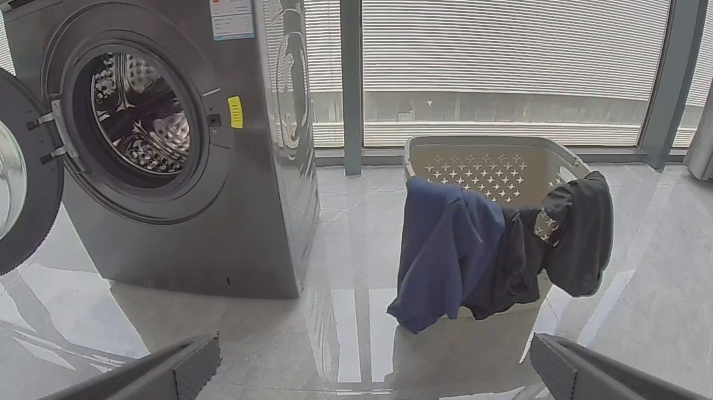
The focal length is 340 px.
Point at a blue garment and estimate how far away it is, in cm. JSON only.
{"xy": [453, 230], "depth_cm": 52.3}
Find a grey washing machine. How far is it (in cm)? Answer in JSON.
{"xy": [157, 24], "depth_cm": 46.0}
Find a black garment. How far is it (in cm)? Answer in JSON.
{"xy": [582, 209], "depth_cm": 52.3}
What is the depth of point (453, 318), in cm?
56.3
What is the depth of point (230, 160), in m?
0.577
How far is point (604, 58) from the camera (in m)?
1.250
